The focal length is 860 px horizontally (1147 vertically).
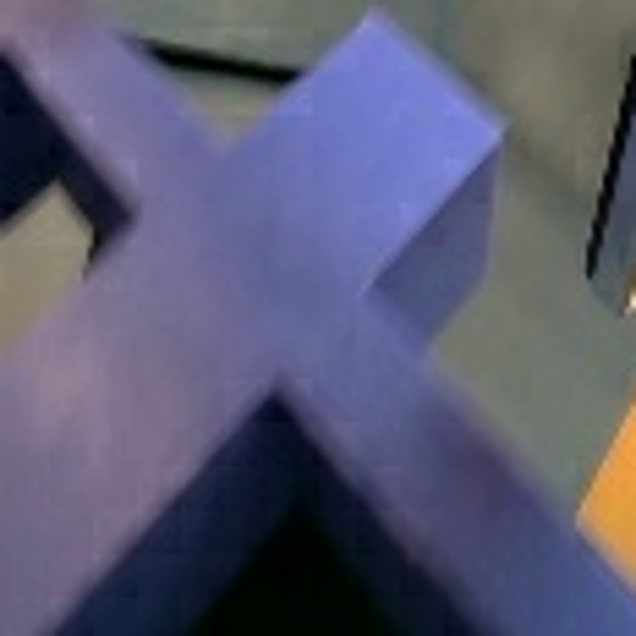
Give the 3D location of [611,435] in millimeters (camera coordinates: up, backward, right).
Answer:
(-35, -335, 117)

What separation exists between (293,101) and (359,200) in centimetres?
1.9

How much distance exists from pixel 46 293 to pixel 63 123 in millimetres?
92

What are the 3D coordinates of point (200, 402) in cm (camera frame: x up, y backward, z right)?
(-0.8, -11.6, -1.5)

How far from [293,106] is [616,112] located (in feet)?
1.44

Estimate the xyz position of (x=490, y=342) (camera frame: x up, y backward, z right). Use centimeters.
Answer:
(-0.7, -34.3, 7.0)

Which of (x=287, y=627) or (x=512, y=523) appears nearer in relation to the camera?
(x=512, y=523)

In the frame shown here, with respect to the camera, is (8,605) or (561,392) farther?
(561,392)

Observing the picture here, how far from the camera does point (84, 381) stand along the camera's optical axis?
0.12 m

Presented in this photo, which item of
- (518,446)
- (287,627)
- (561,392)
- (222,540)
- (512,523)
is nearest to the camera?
(512,523)

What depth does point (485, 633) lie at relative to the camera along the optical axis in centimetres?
10.1

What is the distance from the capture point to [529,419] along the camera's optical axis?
310 mm

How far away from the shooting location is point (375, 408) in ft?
0.37

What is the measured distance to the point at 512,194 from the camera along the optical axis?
52.4 centimetres

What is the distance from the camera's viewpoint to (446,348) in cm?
32.0

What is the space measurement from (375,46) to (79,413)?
66 mm

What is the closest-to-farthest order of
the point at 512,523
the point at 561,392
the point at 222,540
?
the point at 512,523 < the point at 222,540 < the point at 561,392

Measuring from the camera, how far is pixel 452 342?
0.33 metres

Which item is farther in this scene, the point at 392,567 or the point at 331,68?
the point at 331,68

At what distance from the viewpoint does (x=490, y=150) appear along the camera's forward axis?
0.435ft

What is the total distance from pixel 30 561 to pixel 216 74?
0.32m

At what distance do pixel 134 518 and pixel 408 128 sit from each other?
2.39 inches

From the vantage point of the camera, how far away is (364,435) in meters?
0.11
